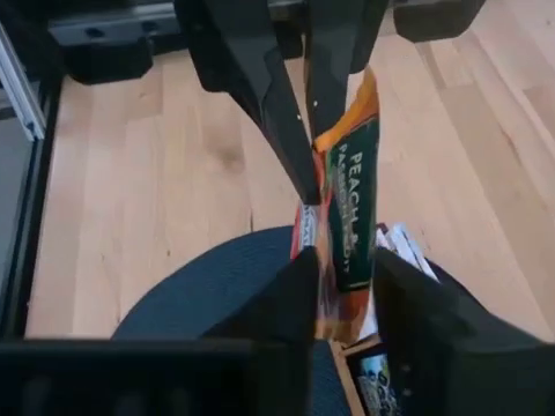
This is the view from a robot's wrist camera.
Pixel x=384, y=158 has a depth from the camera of 40.2 cm.
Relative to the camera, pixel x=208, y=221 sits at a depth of 40.5 cm.
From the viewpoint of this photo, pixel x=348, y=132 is 9.7 cm away.
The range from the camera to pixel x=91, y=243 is 41.8 cm.
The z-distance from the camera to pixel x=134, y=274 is 39.2 cm.
